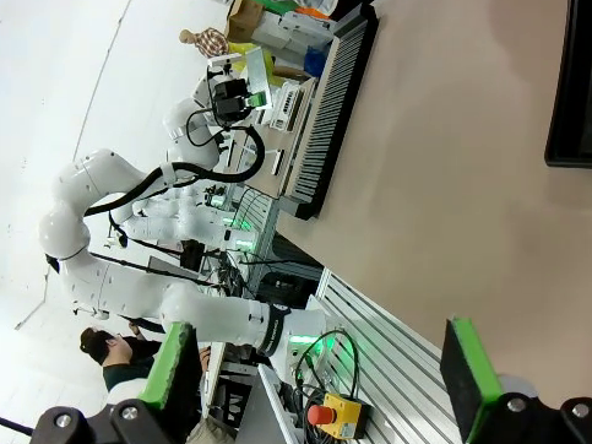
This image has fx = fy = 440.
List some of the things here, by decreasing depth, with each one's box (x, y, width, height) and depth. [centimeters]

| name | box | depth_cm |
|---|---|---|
| black electronic keyboard | [279, 5, 99, 215] | 95.8 |
| yellow emergency stop box | [317, 394, 54, 46] | 75.0 |

